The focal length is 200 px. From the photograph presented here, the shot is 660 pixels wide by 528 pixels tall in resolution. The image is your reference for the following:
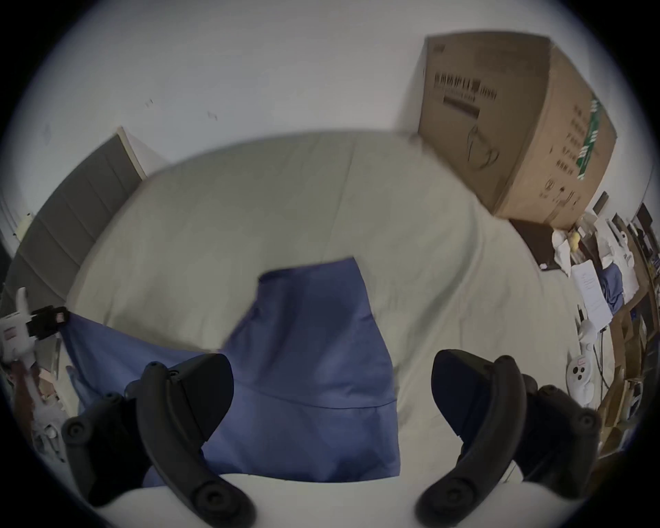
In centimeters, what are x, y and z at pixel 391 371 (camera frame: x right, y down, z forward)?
(7.2, 12.5, 19.9)

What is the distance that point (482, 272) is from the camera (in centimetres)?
27.2

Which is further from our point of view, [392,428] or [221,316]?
[221,316]

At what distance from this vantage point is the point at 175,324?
0.792 feet

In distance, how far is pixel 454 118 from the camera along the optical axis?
42.6 cm

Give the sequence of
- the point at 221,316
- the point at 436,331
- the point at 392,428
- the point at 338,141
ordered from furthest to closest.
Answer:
the point at 338,141
the point at 221,316
the point at 436,331
the point at 392,428

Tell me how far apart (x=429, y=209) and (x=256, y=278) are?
0.360 metres

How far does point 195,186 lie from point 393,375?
0.701 metres

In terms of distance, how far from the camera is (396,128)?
712mm

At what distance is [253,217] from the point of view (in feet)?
1.224

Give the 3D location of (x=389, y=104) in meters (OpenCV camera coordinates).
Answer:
(0.255, -0.678, 0.624)

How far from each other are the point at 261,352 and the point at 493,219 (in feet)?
1.779

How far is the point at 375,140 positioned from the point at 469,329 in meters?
0.665

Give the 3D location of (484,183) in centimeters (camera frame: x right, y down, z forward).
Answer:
(40.3, -21.0, 37.5)

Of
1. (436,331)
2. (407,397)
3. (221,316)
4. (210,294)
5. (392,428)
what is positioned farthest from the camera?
(210,294)

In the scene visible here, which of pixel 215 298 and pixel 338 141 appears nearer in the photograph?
pixel 215 298

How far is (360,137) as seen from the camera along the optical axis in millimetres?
629

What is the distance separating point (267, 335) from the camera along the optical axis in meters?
0.231

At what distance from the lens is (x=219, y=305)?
261 millimetres

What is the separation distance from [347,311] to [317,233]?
0.150 meters

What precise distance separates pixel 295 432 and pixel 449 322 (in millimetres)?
239

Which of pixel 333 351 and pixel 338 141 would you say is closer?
pixel 333 351

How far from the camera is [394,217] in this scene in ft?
1.157
